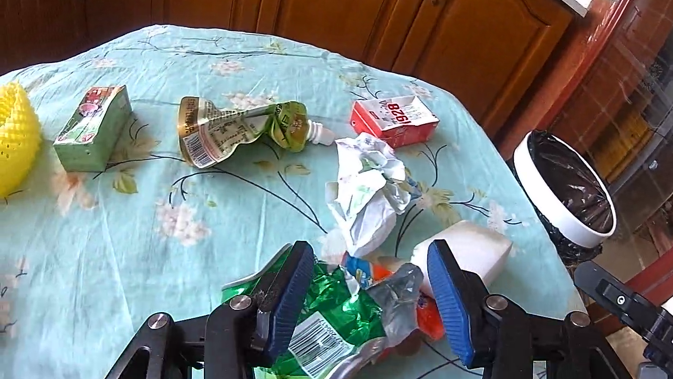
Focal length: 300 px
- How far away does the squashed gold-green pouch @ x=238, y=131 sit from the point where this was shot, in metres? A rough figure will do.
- 0.22 metres or so.
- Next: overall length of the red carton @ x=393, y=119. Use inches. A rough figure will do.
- Estimated 4 inches.
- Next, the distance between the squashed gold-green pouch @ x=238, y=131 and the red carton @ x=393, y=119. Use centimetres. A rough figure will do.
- Roughly 15 centimetres in a straight line.
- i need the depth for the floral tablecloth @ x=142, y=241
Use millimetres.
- 152 millimetres.
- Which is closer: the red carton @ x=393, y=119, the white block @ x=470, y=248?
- That would be the white block.
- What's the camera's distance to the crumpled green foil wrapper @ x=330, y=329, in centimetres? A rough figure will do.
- 14 centimetres, roughly.
